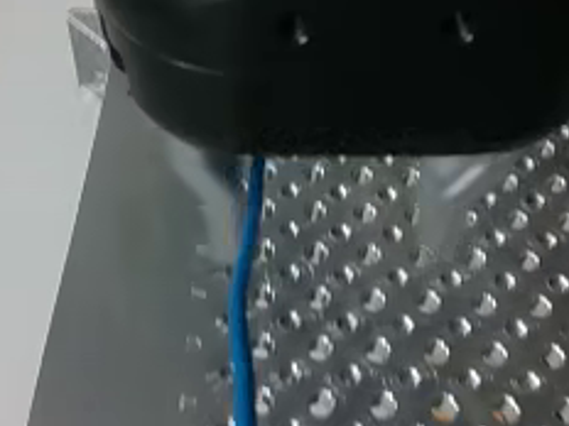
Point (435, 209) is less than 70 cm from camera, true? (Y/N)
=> Y
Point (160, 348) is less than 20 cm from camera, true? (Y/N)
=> N
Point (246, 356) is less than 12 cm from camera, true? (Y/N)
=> N
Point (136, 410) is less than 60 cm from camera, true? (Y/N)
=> Y
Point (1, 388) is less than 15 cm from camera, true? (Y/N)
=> N
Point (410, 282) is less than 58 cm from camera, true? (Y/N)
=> Y
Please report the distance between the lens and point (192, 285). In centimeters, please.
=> Somewhere near 27.0 cm.
